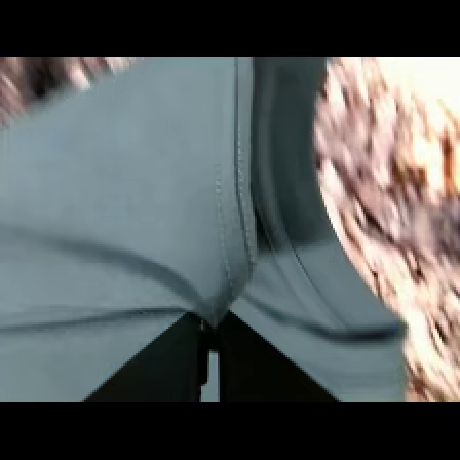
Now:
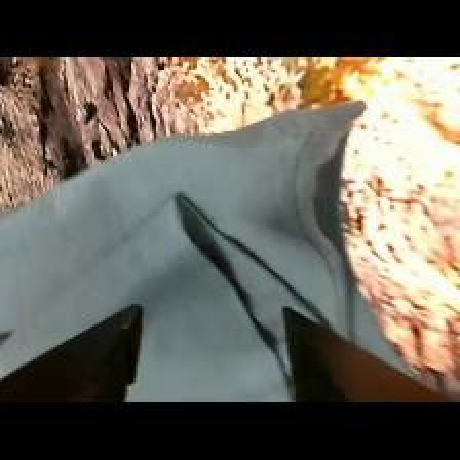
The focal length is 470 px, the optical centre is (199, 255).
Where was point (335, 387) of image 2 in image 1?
on the gripper
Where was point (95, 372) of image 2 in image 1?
on the gripper
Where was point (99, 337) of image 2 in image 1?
on the gripper
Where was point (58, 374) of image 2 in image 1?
on the gripper
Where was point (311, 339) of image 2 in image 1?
on the gripper
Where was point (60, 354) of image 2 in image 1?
on the gripper
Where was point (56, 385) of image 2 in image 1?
on the gripper
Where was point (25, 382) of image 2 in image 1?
on the gripper
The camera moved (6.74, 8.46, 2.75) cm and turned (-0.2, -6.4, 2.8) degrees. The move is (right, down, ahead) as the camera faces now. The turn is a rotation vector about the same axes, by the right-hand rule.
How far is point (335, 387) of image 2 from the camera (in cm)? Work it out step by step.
Match in image 1: it moves with the camera, so can't triangulate
Estimated depth ≈ 14.3 cm
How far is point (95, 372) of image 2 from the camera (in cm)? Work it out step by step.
Match in image 1: it moves with the camera, so can't triangulate
Estimated depth ≈ 12.6 cm
